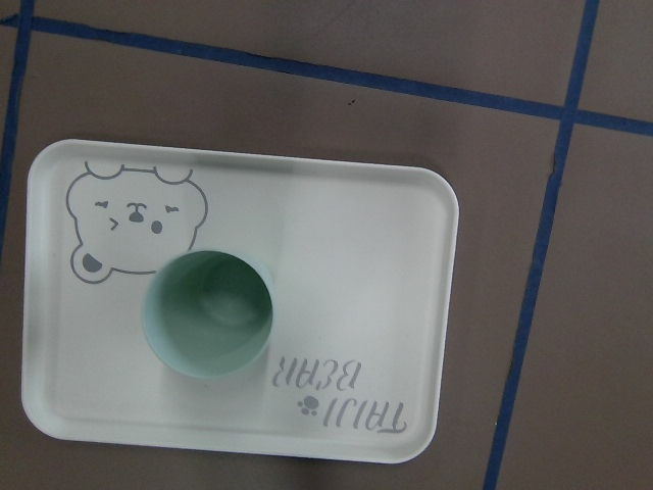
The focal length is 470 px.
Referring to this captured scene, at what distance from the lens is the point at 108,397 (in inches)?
14.11

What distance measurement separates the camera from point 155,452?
36.3 cm

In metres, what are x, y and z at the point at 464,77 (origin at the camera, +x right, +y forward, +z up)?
(0.100, 0.343, 0.121)

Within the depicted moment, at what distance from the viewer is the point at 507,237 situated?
13.92 inches

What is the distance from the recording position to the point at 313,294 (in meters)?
0.35

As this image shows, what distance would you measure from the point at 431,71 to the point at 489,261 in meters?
0.15

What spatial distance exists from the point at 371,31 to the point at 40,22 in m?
0.24

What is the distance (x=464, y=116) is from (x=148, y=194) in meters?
0.24

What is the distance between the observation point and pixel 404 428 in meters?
0.36

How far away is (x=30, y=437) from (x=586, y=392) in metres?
0.43

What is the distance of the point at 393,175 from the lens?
34.5 cm

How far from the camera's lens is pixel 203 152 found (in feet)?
1.10

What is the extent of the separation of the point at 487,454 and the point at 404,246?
17.6 cm

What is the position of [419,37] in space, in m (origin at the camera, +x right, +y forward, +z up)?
(0.066, 0.340, 0.149)

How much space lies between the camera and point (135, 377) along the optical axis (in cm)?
35.8

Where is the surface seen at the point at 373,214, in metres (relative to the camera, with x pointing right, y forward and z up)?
(0.034, 0.350, 0.021)

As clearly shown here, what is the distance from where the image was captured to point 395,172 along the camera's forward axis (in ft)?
1.13

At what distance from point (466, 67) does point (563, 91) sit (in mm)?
74
